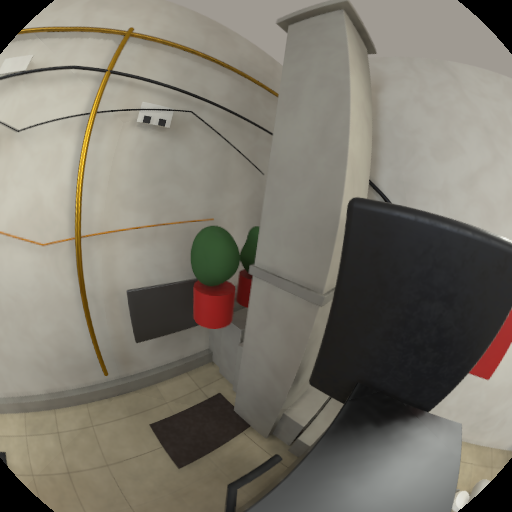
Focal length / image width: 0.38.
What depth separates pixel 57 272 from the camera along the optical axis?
94.3cm

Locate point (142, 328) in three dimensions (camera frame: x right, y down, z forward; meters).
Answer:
(-1.002, 0.640, 1.453)

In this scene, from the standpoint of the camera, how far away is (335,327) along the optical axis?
839 millimetres

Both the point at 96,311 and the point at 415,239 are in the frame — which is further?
the point at 96,311

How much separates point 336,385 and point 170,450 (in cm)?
156.2

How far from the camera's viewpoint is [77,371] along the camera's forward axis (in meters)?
1.103

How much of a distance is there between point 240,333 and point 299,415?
3.115 feet

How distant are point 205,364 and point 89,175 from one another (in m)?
2.447

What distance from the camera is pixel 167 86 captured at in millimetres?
1030

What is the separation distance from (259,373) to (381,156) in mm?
2218

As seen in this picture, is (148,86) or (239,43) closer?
(148,86)

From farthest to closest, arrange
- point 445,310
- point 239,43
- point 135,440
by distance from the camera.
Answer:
point 239,43, point 135,440, point 445,310

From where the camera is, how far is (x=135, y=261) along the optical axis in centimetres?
144.4

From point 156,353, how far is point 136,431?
3.040ft

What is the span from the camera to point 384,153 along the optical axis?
1.453 meters

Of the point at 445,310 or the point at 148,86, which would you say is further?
the point at 148,86

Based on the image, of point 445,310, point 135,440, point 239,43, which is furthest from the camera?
point 239,43

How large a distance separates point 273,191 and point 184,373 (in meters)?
2.282

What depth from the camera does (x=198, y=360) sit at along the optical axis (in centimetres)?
214.9

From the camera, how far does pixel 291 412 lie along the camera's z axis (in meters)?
1.270

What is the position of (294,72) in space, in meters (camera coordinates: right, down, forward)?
(0.241, -1.147, 0.830)

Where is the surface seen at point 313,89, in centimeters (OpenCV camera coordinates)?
(31.9, -92.4, 78.1)

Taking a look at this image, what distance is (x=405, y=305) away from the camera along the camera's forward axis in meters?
0.572
